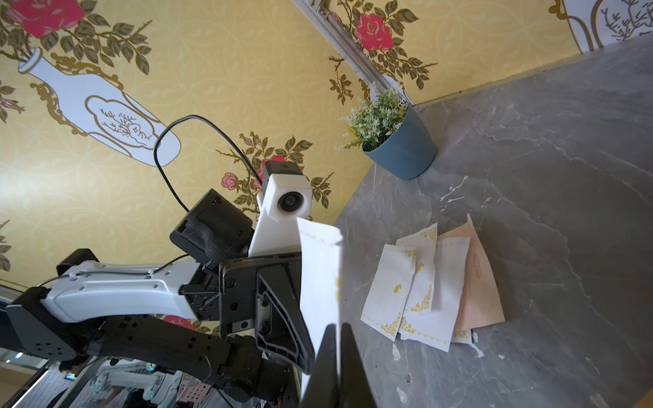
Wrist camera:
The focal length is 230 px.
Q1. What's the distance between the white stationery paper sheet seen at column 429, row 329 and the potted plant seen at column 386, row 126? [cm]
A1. 33.4 cm

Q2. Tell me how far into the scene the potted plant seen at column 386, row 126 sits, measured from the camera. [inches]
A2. That's 17.9 in.

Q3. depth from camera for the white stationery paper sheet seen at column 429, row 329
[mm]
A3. 307 mm from the camera.

